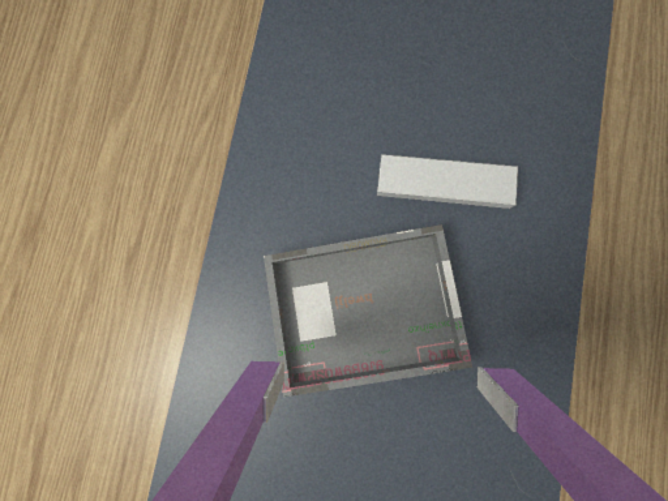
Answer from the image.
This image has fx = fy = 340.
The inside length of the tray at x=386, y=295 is 92 mm.
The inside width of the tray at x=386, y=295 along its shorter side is 68 mm.
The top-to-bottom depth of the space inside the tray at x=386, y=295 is 10 mm.
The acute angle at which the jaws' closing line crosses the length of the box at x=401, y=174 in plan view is 6 degrees.
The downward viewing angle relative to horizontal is 82 degrees.
